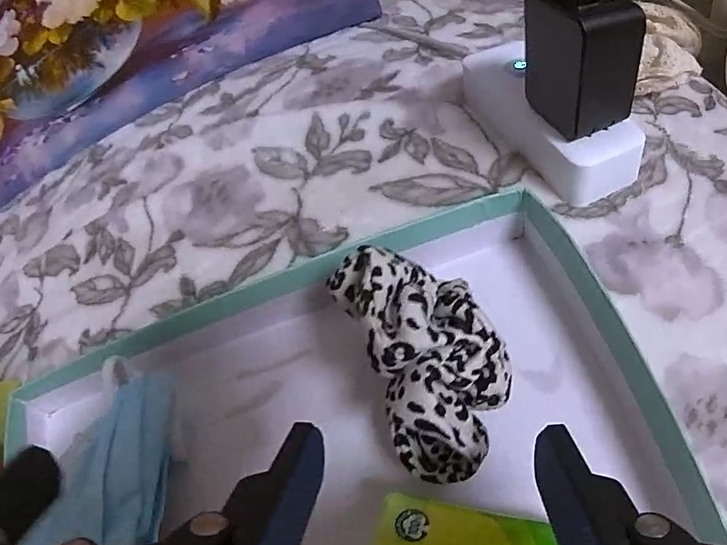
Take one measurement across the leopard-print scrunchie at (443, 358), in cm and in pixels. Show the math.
Physical size ≈ 7.5 cm
Edge pixels: (390, 252), (478, 467)
Size in the image = √((478 − 390)² + (467 − 252)²) = 232 px
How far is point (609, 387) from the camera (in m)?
0.17
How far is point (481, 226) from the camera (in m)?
0.21
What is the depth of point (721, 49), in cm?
28.5
